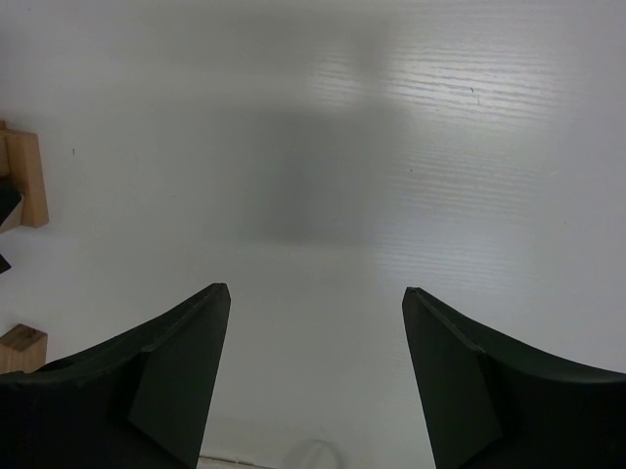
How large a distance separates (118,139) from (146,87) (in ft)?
0.151

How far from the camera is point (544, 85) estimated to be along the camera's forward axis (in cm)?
24.2

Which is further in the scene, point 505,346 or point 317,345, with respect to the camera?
point 317,345

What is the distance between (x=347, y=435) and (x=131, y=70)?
371 mm

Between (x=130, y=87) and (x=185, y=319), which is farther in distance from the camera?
(x=130, y=87)

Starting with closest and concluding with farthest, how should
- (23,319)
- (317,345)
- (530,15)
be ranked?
(530,15)
(317,345)
(23,319)

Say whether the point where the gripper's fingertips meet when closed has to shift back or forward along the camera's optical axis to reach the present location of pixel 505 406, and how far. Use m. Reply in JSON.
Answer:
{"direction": "back", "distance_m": 0.081}

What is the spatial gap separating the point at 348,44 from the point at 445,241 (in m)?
0.155

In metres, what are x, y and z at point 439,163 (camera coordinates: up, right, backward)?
(0.053, 0.083, -0.268)

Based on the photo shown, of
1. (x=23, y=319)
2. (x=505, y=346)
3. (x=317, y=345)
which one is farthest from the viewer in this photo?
(x=23, y=319)

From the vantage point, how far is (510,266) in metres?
0.293

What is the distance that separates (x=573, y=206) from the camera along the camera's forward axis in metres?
0.270

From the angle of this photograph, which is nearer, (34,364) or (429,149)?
(429,149)

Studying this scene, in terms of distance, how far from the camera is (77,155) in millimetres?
296

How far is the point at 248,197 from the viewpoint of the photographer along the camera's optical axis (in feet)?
0.964

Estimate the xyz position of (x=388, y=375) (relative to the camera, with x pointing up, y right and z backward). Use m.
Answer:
(-0.124, 0.062, -0.348)

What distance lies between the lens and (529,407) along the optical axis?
6.0 cm

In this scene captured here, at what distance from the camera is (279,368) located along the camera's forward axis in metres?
0.358

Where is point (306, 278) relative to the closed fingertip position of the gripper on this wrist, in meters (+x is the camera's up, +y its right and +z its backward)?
(-0.011, -0.008, -0.168)

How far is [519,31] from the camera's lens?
0.232 meters

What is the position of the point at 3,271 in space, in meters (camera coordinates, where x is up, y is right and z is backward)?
(-0.028, -0.284, -0.341)

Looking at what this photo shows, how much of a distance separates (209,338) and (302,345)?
0.229m

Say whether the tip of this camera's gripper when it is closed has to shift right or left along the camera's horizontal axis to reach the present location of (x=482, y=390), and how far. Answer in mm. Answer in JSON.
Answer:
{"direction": "right", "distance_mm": 36}

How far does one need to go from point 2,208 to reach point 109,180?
7.1 cm

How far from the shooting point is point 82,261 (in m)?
0.335

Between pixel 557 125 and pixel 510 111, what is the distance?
0.032m

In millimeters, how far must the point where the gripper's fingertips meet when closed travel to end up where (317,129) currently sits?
154
